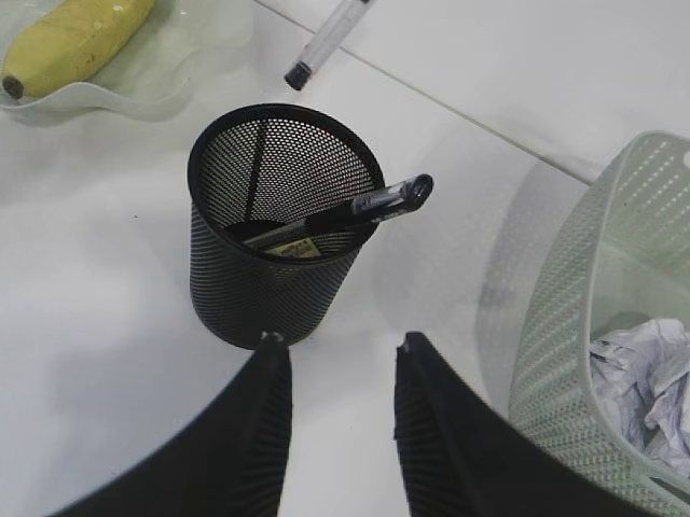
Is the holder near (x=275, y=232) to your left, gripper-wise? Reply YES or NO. YES
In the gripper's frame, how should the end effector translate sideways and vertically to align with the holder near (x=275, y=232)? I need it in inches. left 1.2 and down 1.3
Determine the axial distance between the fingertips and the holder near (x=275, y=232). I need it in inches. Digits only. 5.5
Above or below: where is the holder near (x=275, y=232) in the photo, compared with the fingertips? above
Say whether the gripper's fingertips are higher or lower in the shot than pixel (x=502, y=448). higher
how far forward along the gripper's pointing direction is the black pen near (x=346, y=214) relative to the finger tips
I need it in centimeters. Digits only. 10.4
